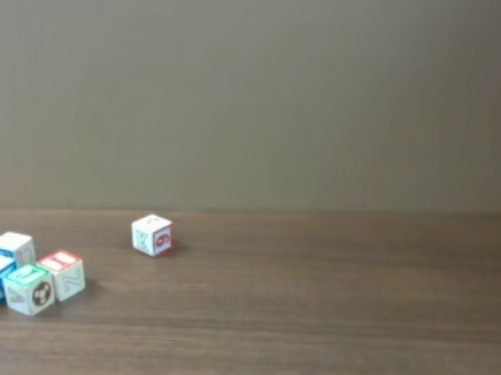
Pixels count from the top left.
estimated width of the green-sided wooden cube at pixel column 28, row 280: 4 cm.
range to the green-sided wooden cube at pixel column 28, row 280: 43 cm.
